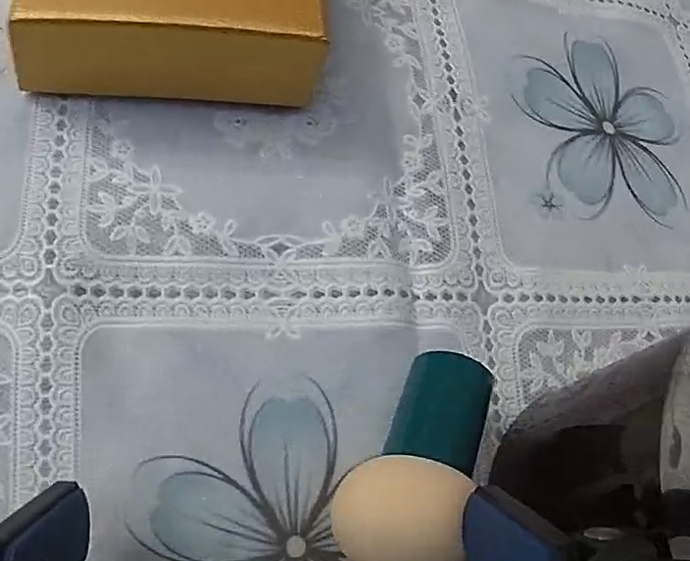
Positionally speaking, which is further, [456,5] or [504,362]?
[456,5]

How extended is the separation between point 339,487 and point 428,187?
9.8 centimetres

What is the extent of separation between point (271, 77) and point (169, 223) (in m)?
0.050

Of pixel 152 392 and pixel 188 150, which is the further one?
pixel 188 150

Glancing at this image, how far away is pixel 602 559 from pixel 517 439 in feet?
0.332

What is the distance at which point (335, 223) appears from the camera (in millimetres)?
210

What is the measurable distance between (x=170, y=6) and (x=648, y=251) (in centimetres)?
17.6

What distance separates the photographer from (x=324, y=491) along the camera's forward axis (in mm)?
185

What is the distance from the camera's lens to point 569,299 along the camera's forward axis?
0.227m

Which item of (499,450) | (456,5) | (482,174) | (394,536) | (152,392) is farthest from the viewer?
(456,5)

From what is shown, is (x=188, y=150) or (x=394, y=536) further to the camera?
(x=188, y=150)

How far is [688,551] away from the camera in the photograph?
11.5cm

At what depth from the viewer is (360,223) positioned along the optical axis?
212 mm

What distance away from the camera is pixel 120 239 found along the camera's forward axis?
18.9 cm

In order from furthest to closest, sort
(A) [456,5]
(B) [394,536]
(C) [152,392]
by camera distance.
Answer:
(A) [456,5]
(C) [152,392]
(B) [394,536]

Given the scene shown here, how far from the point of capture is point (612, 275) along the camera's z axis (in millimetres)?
236

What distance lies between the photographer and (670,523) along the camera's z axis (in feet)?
0.394

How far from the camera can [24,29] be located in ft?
0.557

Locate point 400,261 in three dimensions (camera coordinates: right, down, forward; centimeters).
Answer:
(1.6, -0.6, 21.3)

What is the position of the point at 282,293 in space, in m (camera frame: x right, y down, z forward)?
(-0.017, 0.004, 0.200)

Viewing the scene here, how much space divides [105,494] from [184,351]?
42 mm

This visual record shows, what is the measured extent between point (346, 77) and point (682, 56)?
0.165m

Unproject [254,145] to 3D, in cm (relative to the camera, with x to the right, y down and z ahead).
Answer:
(-2.6, -4.0, 21.2)
